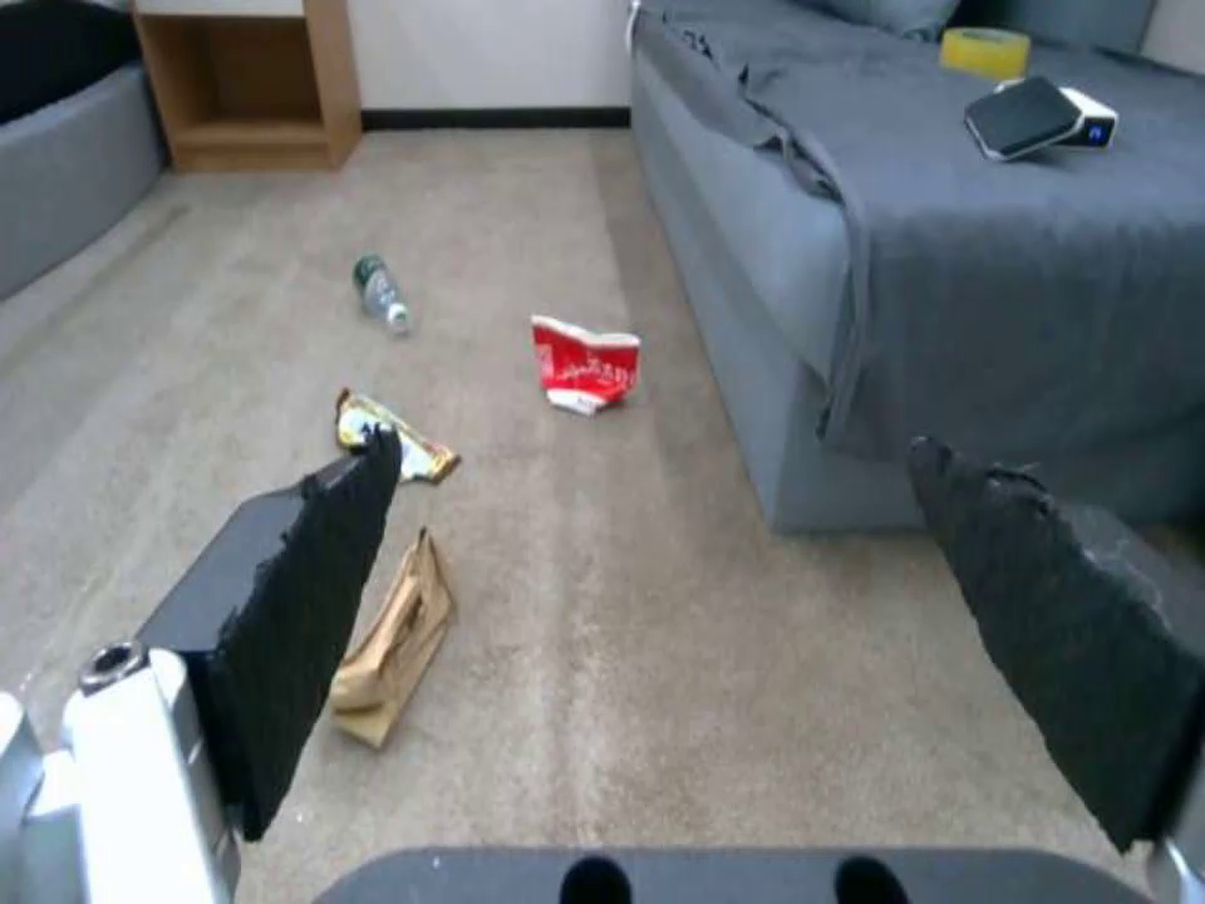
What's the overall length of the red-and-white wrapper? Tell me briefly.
That's around 0.156 m.
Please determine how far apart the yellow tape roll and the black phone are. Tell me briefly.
About 0.325 m apart.
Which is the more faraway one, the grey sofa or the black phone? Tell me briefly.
The black phone sits farther back.
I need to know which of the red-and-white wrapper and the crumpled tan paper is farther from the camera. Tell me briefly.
It would be the red-and-white wrapper.
